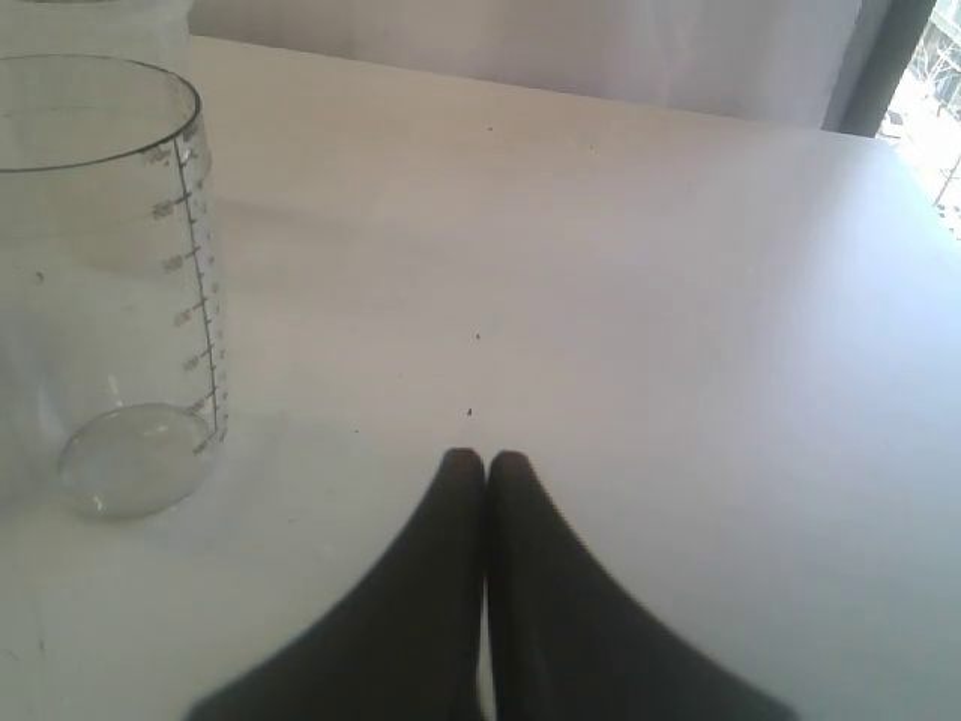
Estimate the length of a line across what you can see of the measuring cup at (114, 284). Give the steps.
Real size ≈ 14.9 cm
Edges: (114, 59), (114, 515)
Apparent size = 515 − 59 = 456 px
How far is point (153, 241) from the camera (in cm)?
21.0
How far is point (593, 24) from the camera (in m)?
0.66
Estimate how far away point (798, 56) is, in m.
0.64
